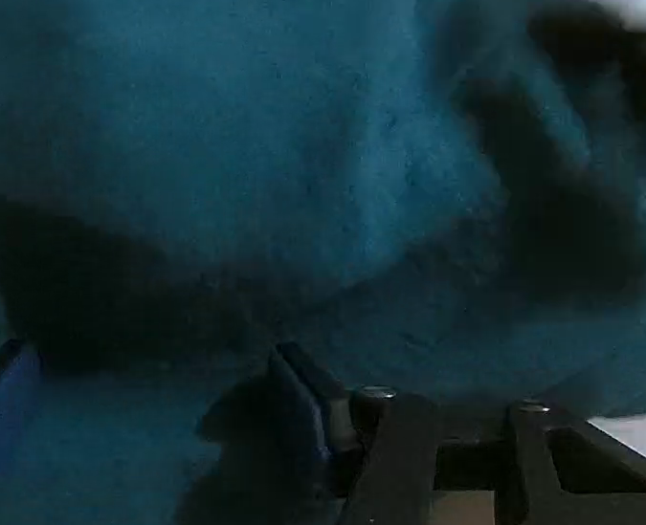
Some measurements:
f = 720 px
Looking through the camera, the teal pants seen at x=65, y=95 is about 0.13 meters away.
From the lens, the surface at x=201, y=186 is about 0.14 meters away.
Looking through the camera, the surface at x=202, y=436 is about 0.14 meters away.
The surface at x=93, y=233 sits 0.13 meters from the camera.
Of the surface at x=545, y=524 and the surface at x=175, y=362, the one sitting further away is the surface at x=175, y=362.
